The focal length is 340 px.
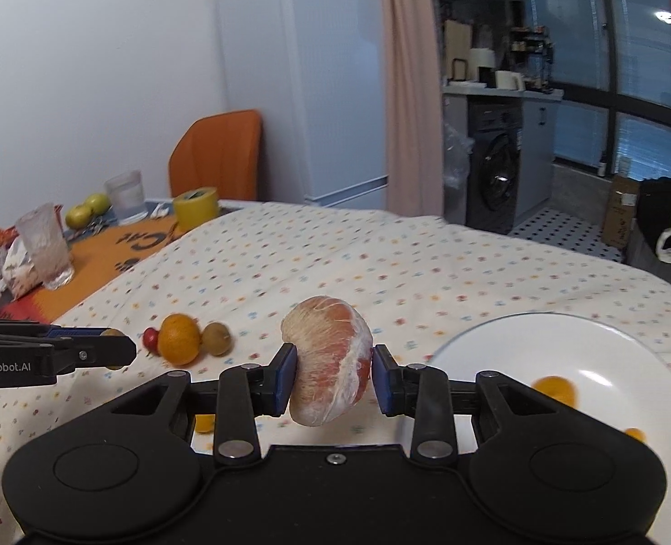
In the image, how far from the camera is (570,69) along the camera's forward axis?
1.731 metres

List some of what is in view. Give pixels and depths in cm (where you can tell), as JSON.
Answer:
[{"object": "peeled pomelo segment", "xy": [328, 360], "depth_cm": 13.0}, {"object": "white plate", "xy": [508, 347], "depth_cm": 21.0}, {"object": "small orange fruit", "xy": [553, 390]}, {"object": "orange chair", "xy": [217, 156], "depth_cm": 114.5}]

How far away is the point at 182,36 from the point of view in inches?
39.26

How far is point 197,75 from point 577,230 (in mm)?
2428

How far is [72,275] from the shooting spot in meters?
0.429

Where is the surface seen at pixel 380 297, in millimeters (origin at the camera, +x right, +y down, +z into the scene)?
(42, 23, 315)

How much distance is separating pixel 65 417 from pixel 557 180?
9.364 ft

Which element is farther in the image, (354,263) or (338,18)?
(338,18)

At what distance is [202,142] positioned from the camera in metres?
1.153

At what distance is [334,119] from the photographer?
0.966m

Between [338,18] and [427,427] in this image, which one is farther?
[338,18]

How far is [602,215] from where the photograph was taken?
1.874 metres

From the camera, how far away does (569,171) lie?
6.607 feet

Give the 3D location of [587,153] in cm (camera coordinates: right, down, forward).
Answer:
(189.7, -89.5, 191.6)

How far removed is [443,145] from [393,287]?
1036 millimetres

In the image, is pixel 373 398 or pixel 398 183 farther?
pixel 398 183

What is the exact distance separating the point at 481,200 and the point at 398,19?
1.000 meters

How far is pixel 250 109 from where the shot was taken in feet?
3.589
